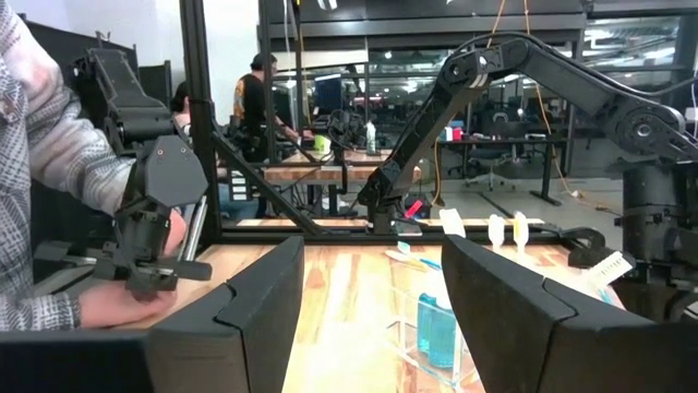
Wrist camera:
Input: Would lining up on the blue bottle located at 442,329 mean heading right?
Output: yes
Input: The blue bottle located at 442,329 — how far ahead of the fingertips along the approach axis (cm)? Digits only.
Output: 20.3
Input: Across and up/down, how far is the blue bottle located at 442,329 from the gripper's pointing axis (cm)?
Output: 8.9 right, 20.6 down
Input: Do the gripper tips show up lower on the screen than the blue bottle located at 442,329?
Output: no
